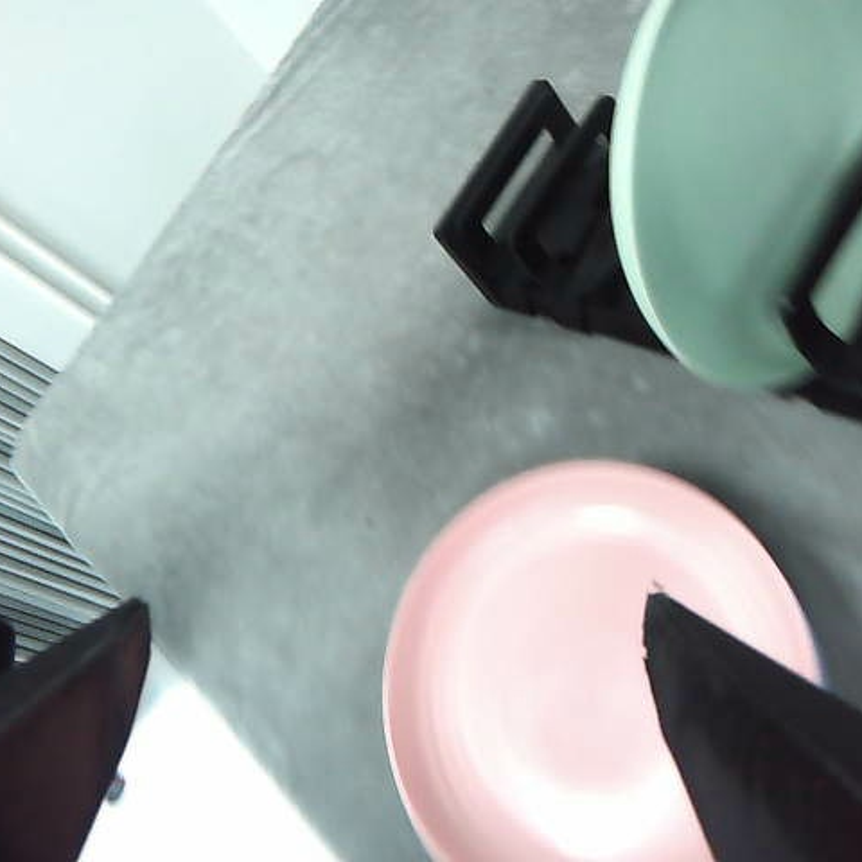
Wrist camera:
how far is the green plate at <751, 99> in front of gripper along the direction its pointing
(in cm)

26.1 centimetres

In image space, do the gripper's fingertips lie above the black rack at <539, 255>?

no

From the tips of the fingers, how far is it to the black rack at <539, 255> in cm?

38.7 centimetres

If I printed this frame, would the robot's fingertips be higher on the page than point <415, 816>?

yes

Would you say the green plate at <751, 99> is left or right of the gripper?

right

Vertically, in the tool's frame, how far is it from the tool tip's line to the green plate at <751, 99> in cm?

7.7 centimetres up

